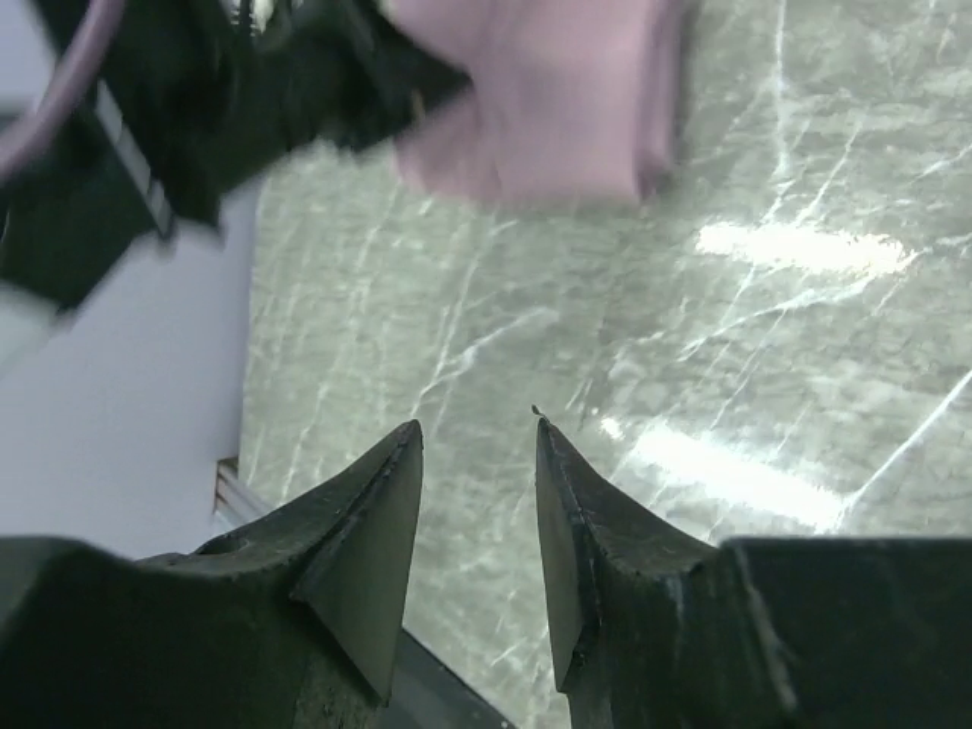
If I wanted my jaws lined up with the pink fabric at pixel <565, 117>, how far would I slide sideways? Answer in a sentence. My estimate is 4.4 centimetres right.
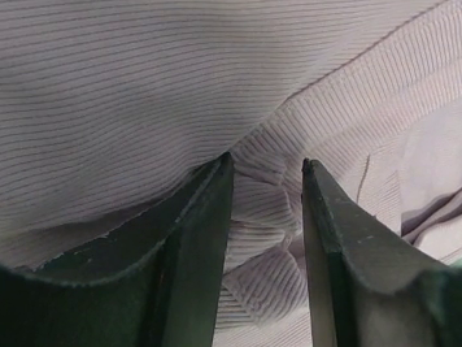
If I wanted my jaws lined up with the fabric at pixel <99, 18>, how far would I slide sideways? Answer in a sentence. My estimate is 3.3 centimetres left.
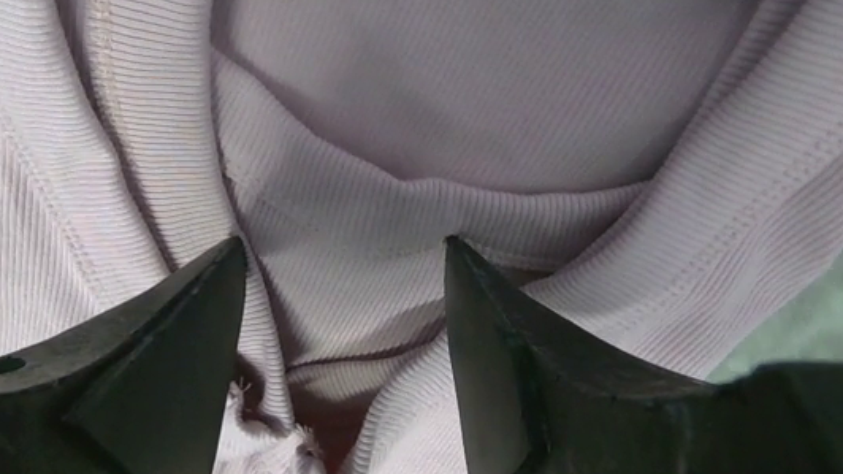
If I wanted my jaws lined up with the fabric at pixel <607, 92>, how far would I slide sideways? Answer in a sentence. My estimate is 5.4 centimetres right.
